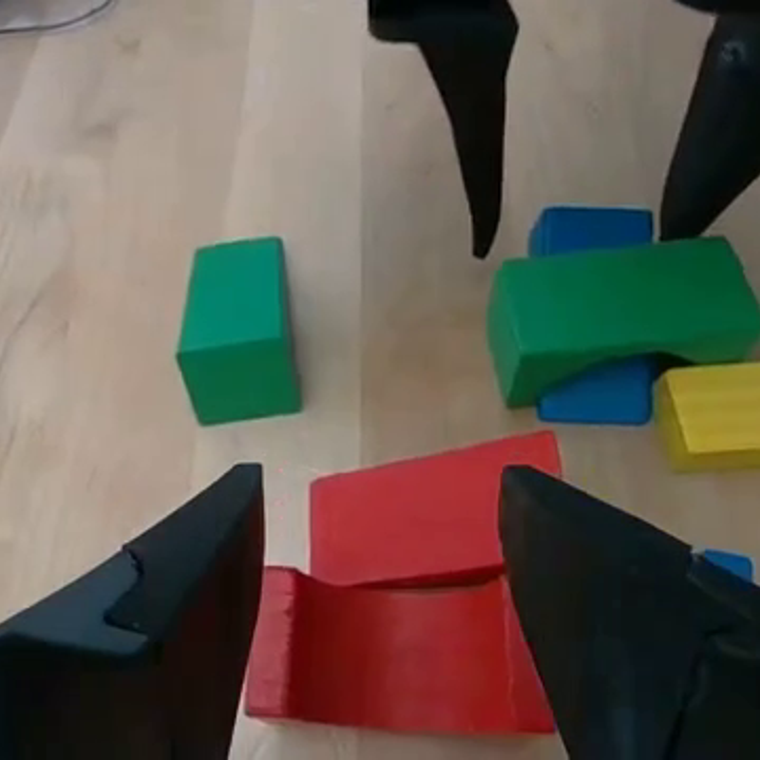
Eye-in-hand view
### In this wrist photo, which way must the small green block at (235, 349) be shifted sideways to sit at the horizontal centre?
right

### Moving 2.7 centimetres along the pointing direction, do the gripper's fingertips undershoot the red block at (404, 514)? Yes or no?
yes

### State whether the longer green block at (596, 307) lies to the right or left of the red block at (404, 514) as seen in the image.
right

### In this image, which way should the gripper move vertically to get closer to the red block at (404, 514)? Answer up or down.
down

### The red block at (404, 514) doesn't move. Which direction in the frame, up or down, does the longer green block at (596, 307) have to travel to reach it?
down

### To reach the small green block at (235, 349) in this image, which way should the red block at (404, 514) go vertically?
up

